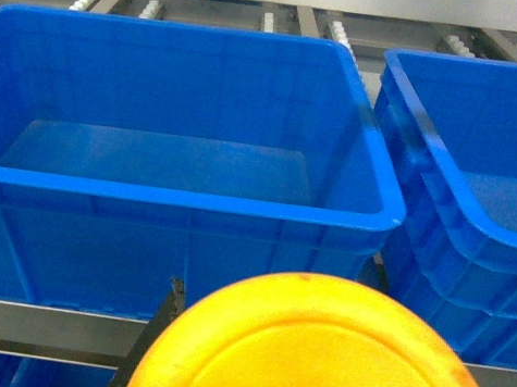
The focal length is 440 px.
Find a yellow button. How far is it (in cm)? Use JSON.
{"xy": [310, 371], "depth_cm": 8.1}
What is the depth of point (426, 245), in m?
0.365
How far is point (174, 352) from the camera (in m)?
0.081
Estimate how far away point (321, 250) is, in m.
0.303
